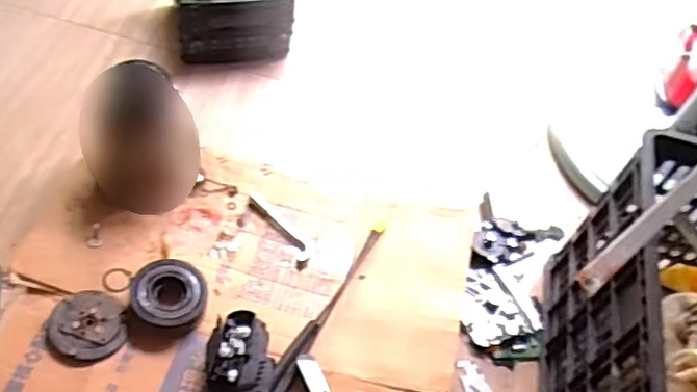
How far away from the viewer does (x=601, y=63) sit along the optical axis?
140.3 cm

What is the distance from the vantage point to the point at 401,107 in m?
1.331

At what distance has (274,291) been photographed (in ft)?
3.133

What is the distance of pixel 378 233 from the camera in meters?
1.044

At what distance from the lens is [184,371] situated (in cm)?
84.5

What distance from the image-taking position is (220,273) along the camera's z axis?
0.953 meters

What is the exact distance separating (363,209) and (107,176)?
0.402 m

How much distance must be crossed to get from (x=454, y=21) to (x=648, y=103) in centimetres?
42.5

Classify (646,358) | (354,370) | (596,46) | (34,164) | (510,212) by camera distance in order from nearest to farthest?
1. (646,358)
2. (354,370)
3. (34,164)
4. (510,212)
5. (596,46)

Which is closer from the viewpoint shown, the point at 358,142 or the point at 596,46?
the point at 358,142

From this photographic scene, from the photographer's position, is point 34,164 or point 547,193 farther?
point 547,193

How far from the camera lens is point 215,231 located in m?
1.006

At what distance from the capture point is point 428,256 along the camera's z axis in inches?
39.72

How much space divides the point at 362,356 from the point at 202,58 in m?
0.674

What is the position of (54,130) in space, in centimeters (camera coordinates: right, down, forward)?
(-48.7, -10.6, 107.8)

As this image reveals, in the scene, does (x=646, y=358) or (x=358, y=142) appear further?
(x=358, y=142)

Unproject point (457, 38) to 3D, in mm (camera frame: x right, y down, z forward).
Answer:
(222, -320, 1469)

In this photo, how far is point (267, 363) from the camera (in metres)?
0.830

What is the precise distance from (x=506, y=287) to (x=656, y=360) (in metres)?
0.368

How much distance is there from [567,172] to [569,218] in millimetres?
117

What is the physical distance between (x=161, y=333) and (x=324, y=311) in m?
0.232

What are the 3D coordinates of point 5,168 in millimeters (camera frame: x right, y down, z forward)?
(-550, -42, 1031)

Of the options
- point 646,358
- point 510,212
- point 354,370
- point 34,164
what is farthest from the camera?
point 510,212
